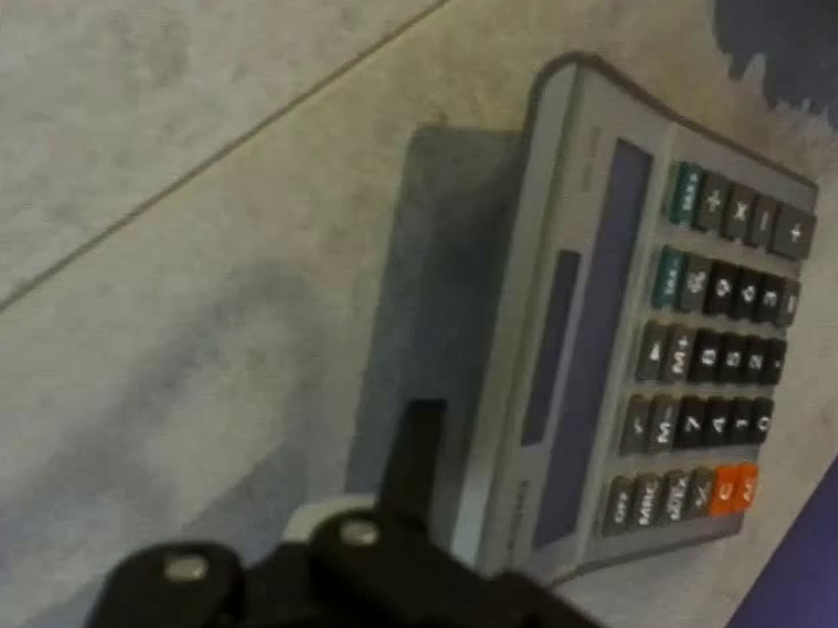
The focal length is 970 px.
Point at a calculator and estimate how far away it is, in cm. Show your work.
Location: (664, 225)
Opposite edges: (595, 566), (682, 119)
Size in pixels = sqrt((682 - 595)**2 + (566 - 119)**2) = 455 px
Actual size ~ 10.3 cm
Distance from the camera = focal length * actual size / size in pixels = 970 * 10.3 / 455 = 22.0 cm
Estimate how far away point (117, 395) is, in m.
0.14
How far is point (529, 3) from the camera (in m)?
0.19
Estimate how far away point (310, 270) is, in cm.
16.5
